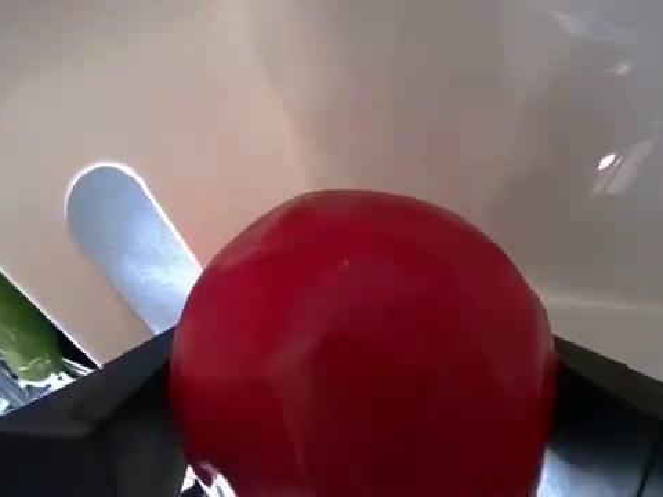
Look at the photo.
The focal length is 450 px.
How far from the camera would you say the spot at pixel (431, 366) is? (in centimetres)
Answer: I'd estimate 6.3 cm.
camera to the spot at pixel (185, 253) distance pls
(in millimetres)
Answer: Close to 199 mm.
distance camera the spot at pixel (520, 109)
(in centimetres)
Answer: That's 10.5 cm.
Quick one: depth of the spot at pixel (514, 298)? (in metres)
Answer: The depth is 0.069 m.
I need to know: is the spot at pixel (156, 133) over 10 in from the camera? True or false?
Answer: False
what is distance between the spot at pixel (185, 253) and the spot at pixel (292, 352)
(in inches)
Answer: 5.9 in
